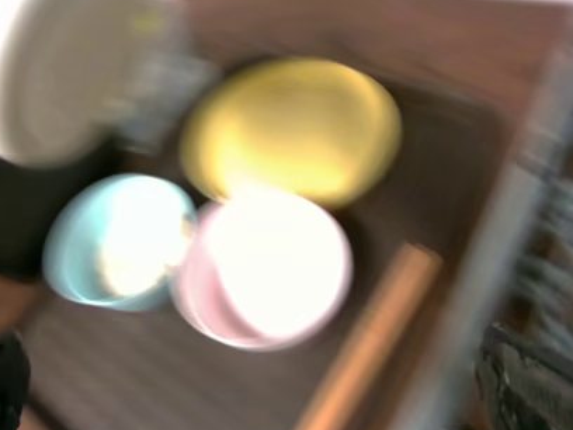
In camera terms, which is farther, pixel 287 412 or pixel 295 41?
pixel 295 41

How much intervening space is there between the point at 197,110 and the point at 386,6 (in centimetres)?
24.3

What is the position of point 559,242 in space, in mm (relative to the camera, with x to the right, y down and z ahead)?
(183, 18, 324)

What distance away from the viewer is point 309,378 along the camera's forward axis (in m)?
0.320

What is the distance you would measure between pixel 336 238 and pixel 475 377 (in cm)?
12.0

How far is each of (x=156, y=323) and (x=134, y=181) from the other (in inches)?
4.82

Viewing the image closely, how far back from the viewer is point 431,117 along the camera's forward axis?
415mm

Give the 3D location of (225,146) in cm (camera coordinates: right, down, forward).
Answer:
(-6.0, -6.6, 43.9)

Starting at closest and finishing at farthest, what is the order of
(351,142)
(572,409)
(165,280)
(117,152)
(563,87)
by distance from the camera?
(572,409) < (563,87) < (165,280) < (351,142) < (117,152)

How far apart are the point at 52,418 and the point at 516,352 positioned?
0.363m

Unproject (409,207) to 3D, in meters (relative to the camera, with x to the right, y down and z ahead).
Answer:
(0.096, -0.006, 0.373)

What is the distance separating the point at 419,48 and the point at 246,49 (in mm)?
194

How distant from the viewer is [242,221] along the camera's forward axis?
35.2 centimetres

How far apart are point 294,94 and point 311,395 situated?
27.6 cm

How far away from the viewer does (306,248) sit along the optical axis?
34.3cm

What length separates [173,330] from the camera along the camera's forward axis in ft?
1.180

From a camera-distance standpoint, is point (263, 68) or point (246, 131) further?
point (263, 68)

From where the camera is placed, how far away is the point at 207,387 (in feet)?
1.087

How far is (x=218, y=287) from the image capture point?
351 millimetres

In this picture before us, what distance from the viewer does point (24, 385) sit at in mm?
93

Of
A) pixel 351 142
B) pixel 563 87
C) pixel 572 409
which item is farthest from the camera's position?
pixel 351 142

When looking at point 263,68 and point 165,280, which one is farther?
point 263,68

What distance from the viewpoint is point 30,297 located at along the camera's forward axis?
409mm
